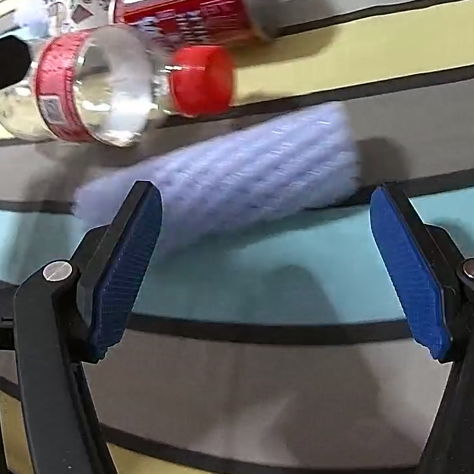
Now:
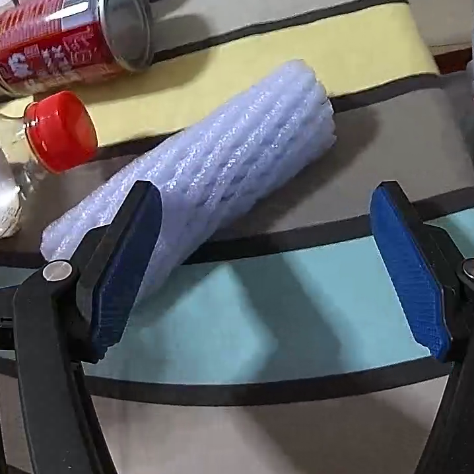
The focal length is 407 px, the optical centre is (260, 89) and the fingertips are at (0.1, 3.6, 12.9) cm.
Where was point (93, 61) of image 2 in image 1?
[229, 26]
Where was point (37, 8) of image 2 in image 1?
out of view
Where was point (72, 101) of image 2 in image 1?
[218, 52]
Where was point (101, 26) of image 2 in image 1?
out of view
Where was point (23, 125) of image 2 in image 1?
[167, 66]
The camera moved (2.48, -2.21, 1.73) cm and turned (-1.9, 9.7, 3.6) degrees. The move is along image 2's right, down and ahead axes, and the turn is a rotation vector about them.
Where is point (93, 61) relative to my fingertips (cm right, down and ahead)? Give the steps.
Match in image 1: (229, 26)
Lens distortion: too large to triangulate
Depth ≈ 17.1 cm
Right of the camera ≈ -7.5 cm
Down from the camera ≈ -1.3 cm
Offset = (right, down, depth) - fingertips = (-7.5, -1.3, 17.1) - (0.1, 3.6, 12.9) = (-7.6, -4.9, 4.2) cm
If I closed now, would that point be between the fingertips? no
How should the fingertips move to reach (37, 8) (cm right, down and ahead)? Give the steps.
Match in image 1: out of view, so can't triangulate
Depth ≈ 17.2 cm
Right of the camera ≈ -10.7 cm
Down from the camera ≈ -3.9 cm
Offset = (right, down, depth) - fingertips = (-10.7, -3.9, 17.2) - (0.1, 3.6, 12.9) = (-10.8, -7.5, 4.3) cm
If I closed now, would that point be between the fingertips? no
